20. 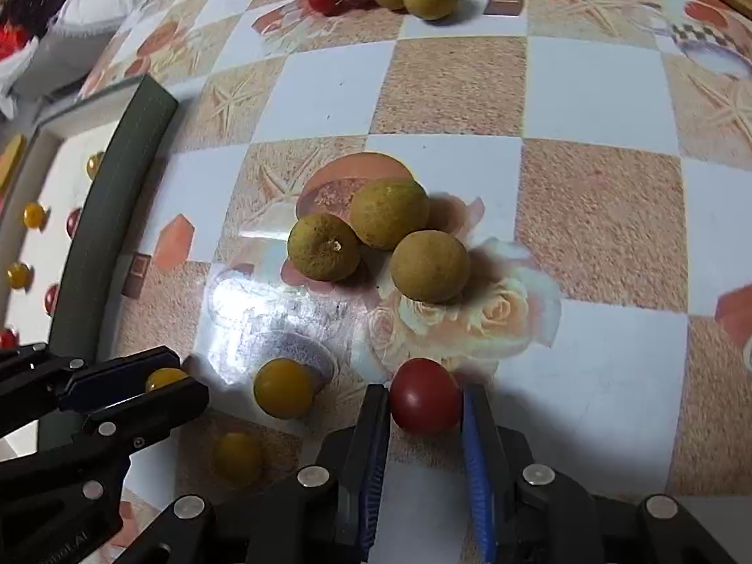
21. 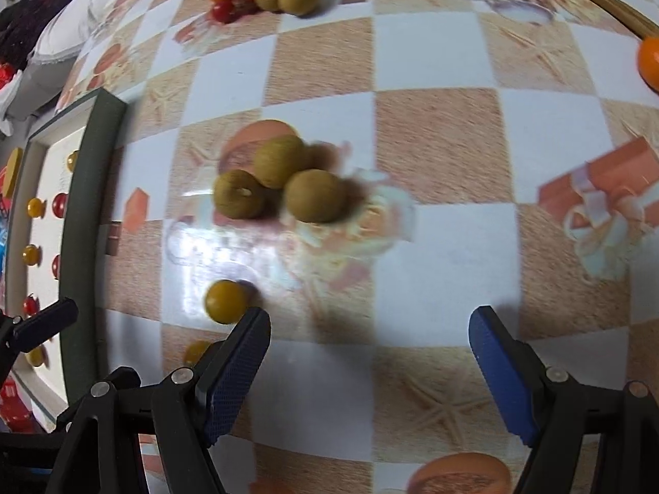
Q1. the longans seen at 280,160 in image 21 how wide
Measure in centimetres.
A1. From the image, the width of the longans seen at 280,160 in image 21 is estimated at 2.8 centimeters.

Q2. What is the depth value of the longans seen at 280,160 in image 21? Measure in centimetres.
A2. The distance from the camera to the longans seen at 280,160 in image 21 comes out to 13.6 centimeters.

